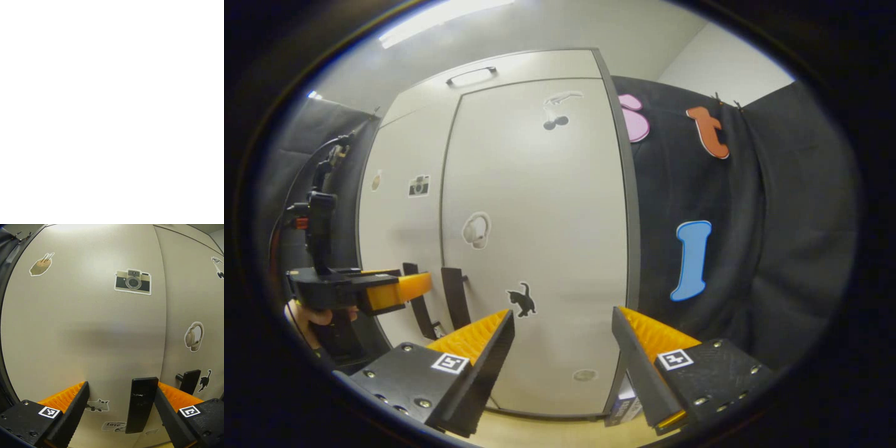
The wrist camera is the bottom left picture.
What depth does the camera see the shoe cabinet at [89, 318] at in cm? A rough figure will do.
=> The depth is 15 cm.
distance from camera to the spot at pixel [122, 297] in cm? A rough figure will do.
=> Maybe 15 cm.
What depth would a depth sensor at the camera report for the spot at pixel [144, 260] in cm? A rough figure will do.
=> I'd say 15 cm.
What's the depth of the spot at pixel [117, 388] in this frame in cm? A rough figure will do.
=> Somewhere near 15 cm.
